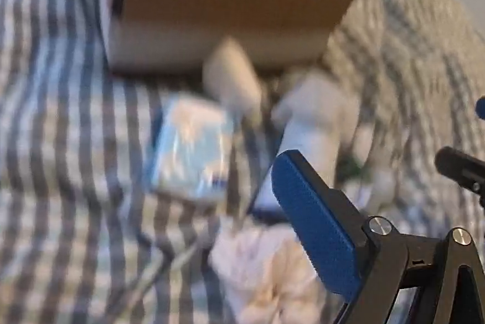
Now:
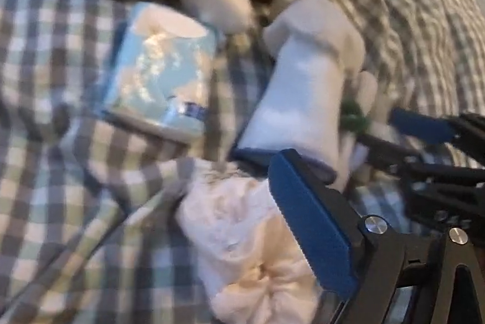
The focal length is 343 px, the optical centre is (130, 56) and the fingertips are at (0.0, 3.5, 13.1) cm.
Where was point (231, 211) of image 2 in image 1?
[247, 251]
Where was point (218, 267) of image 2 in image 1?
[239, 293]
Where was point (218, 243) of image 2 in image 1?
[238, 276]
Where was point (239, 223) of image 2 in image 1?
[253, 260]
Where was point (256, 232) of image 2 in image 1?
[266, 264]
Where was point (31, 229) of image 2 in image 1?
[99, 278]
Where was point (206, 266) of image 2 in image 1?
[231, 293]
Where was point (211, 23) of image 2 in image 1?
[230, 107]
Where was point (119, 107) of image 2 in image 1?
[162, 183]
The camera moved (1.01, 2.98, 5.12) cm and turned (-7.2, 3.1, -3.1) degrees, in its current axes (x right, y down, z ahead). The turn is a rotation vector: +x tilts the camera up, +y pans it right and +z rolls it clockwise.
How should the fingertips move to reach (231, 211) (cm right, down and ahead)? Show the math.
Same point in image 1: (247, 251)
Lens distortion: too large to triangulate
Estimated depth ≈ 13.5 cm
Right of the camera ≈ 4.4 cm
Down from the camera ≈ 6.8 cm
From the fingertips = (right, down, depth) - fingertips = (4.4, 6.8, 13.5) - (0.0, 3.5, 13.1) = (4.4, 3.3, 0.4) cm
Between the fingers? no
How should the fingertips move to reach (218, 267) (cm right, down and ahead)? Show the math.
Same point in image 1: (239, 293)
Lens distortion: too large to triangulate
Estimated depth ≈ 11.9 cm
Right of the camera ≈ 3.7 cm
Down from the camera ≈ 8.7 cm
From the fingertips = (right, down, depth) - fingertips = (3.7, 8.7, 11.9) - (0.0, 3.5, 13.1) = (3.7, 5.2, -1.2) cm
Between the fingers? no
